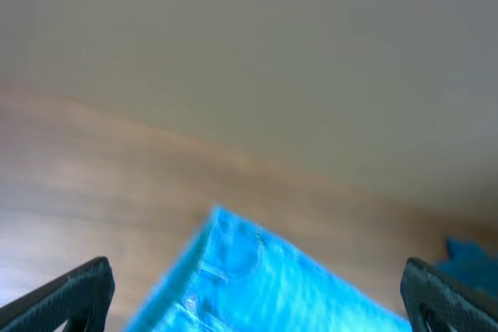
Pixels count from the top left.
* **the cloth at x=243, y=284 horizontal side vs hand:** Left
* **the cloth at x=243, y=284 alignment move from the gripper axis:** 2.7 cm left / 32.6 cm down
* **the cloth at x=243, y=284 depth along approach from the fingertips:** 29.3 cm
